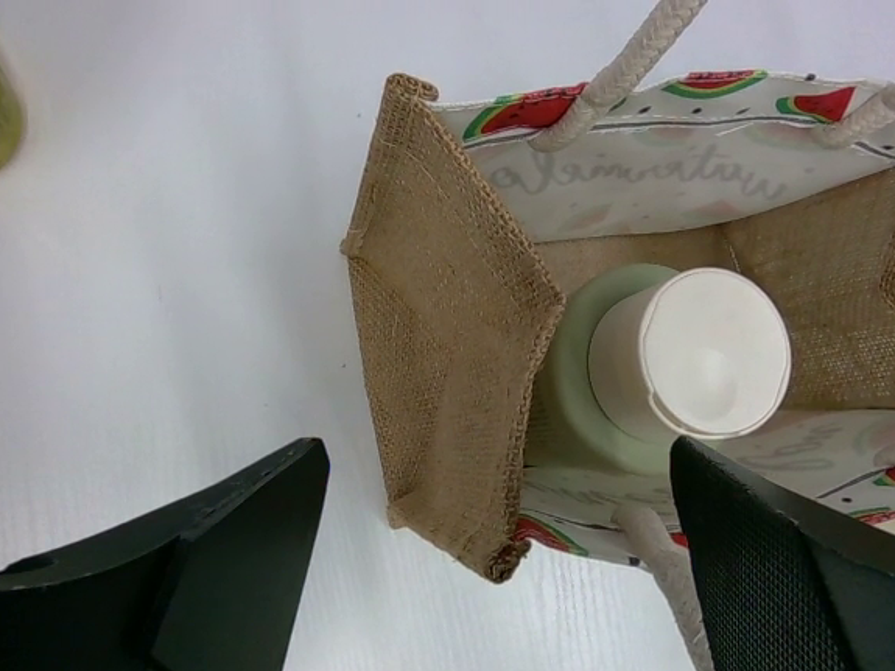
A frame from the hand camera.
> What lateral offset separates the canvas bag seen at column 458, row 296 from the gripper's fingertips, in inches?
Left by 0.5 in.
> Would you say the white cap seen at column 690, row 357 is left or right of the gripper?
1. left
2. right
2.
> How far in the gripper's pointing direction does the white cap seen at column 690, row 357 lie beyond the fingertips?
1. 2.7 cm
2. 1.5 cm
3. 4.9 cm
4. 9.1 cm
1.
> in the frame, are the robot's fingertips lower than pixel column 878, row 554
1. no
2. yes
1.
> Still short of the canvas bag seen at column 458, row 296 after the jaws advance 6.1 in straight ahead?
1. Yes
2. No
2.
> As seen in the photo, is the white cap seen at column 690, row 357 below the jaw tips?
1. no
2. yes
1.
